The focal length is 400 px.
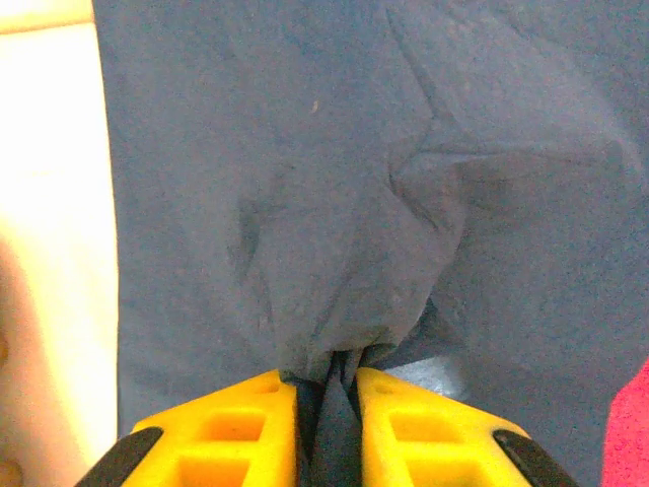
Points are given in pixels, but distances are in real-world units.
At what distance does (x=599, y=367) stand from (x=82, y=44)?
0.298 m

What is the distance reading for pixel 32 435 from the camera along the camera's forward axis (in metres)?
0.202

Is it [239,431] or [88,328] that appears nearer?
[239,431]

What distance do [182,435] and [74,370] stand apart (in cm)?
17.7

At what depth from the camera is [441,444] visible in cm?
6.0

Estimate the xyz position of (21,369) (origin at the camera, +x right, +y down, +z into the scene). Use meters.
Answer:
(-0.158, 0.066, 0.207)

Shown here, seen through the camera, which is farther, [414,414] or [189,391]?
[189,391]

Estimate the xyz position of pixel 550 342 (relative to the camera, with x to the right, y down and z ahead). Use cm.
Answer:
(8.5, 3.7, 14.8)

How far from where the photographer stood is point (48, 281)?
0.688 feet

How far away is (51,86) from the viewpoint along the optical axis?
0.223 m

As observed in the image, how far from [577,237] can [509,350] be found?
0.052 meters

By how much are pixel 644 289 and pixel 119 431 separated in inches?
9.27

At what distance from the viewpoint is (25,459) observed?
0.201 metres

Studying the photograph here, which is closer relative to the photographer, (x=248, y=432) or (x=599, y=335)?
(x=248, y=432)

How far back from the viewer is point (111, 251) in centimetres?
20.4

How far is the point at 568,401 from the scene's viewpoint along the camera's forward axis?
148 mm

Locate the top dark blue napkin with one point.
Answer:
[335,203]

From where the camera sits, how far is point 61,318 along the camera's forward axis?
206 millimetres
